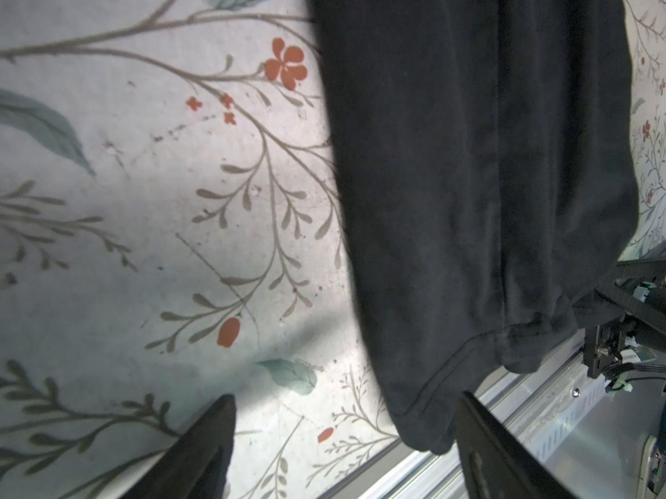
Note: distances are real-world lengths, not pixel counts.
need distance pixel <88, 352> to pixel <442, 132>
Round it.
14 cm.

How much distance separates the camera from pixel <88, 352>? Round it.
9 cm.

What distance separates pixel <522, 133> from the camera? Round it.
13 cm.

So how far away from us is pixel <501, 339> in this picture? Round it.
15 cm.

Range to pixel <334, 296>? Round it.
13 cm.

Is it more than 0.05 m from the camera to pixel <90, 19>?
Yes.

